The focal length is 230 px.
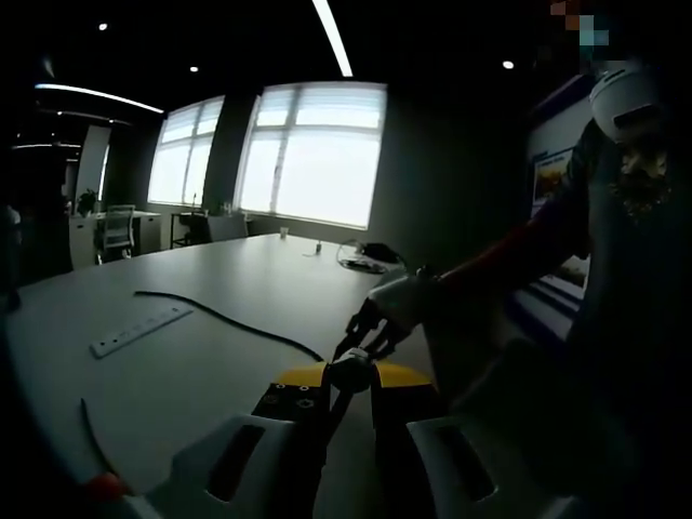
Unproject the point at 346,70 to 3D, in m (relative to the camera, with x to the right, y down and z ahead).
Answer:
(-0.034, -2.099, 1.854)

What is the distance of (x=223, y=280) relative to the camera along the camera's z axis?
2.315 feet

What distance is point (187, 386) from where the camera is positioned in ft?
0.807

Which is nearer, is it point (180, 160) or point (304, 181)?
point (304, 181)

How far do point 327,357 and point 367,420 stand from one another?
16.6cm

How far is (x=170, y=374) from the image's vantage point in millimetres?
252

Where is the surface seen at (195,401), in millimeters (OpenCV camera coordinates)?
(-218, 196, 226)

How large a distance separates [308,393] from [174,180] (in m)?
4.733

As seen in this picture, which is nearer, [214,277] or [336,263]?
[214,277]

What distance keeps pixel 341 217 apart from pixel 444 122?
161.5 cm

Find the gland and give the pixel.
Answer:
(351, 373)

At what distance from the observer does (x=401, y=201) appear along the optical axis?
2272 mm

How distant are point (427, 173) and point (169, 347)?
95.59 inches

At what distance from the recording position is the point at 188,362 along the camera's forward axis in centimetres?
29.6

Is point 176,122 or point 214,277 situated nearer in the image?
point 214,277

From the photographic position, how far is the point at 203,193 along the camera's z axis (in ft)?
9.723

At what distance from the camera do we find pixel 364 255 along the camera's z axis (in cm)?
165.0

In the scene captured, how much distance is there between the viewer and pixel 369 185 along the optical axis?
2405 millimetres
